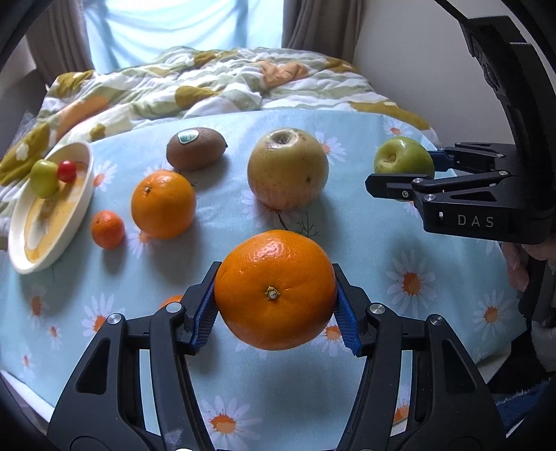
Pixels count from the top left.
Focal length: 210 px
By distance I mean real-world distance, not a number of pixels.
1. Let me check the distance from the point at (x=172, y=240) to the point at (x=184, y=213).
Approximately 3.7cm.
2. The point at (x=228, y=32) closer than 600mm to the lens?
No
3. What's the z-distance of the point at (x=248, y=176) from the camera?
Close to 18.1cm.
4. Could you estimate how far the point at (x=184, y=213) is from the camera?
Close to 15.7cm.
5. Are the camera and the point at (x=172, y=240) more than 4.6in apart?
Yes
